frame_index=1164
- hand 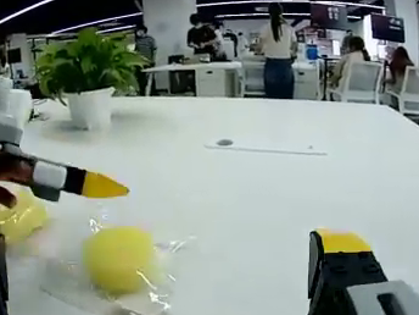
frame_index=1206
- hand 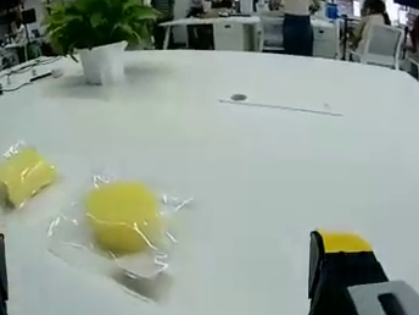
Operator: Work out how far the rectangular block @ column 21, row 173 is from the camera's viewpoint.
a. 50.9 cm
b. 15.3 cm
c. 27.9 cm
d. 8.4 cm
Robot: c
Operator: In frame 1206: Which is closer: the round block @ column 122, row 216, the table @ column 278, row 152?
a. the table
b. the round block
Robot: b
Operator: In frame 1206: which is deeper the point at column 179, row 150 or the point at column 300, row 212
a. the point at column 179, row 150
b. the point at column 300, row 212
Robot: a
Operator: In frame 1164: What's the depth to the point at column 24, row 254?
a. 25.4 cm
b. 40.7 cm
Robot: a
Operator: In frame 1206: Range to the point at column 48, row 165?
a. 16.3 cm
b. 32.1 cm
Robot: b
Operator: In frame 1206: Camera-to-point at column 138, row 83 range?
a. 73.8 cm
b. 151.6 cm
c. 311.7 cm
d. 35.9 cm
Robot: a
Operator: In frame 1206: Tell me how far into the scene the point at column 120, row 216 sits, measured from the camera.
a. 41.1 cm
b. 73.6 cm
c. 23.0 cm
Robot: c
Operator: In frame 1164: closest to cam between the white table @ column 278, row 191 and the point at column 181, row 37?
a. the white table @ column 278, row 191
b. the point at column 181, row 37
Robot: a
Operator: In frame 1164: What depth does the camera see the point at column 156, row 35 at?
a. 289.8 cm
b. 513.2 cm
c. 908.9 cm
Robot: b
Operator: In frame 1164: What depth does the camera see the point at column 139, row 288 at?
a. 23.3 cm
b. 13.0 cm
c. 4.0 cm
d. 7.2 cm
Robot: a
